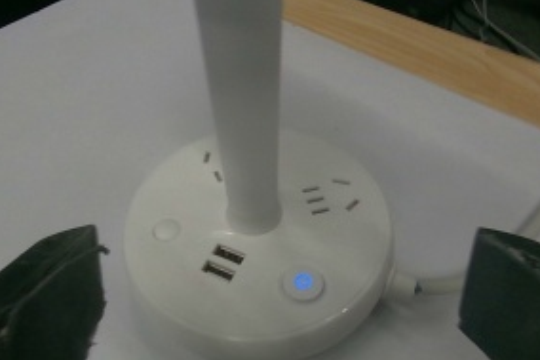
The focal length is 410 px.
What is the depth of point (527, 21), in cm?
141.4
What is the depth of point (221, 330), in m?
0.149
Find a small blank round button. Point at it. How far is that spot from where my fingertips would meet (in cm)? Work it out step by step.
Where the fingertips would meet: pixel (271, 248), depth: about 11.2 cm
Small blank round button: pixel (303, 279), depth: about 15.6 cm
Forward = object depth - fingertip depth = 15.6 - 11.2 = 4.4 cm
Right of the fingertips: about 1.5 cm
Down from the fingertips: about 1.4 cm
Straight-line distance = sqrt(forward^2 + right^2 + down^2) = sqrt(4.4^2 + 1.5^2 + 1.4^2) = 4.9 cm
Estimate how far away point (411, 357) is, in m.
0.167
